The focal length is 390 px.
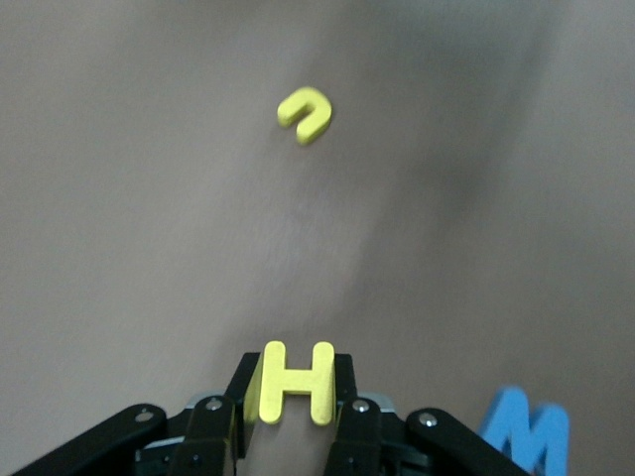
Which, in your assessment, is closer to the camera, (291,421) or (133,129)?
(291,421)

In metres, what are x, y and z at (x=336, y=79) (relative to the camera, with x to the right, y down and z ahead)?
(0.009, -0.091, 0.214)

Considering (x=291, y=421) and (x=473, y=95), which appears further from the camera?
(x=473, y=95)

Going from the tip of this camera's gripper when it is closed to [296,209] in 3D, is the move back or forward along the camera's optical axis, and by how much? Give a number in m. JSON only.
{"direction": "forward", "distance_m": 0.029}

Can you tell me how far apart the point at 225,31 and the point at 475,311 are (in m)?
0.20

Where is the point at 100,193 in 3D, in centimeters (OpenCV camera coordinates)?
(-10.9, -2.4, 18.9)

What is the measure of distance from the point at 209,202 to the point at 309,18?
0.12 m

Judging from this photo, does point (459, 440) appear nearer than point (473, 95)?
Yes

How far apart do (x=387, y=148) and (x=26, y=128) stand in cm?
18.6

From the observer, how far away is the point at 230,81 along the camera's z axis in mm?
209

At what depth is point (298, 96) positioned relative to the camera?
0.20m

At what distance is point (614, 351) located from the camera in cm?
18.5

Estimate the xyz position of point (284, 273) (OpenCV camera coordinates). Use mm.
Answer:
(-17, 15, 184)

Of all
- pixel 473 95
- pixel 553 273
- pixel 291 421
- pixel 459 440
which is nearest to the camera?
pixel 459 440

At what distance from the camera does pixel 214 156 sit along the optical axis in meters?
0.20

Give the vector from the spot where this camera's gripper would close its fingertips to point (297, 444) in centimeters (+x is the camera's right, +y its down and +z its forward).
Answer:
(0.0, 2.6, 0.1)

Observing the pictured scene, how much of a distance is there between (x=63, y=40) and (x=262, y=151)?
0.419 feet

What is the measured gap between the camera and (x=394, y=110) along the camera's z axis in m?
0.21

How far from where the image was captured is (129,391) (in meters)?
0.17

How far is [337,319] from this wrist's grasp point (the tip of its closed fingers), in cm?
3.6

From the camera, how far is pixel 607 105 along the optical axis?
0.725 feet

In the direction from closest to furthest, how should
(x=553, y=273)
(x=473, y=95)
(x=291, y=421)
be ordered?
(x=291, y=421) → (x=553, y=273) → (x=473, y=95)

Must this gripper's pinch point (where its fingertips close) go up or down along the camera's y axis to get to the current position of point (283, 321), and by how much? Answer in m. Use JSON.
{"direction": "up", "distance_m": 0.025}

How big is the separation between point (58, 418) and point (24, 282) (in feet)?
0.21

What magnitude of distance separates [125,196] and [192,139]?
0.04 metres

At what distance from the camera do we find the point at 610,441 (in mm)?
175

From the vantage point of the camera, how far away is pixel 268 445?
0.17 meters
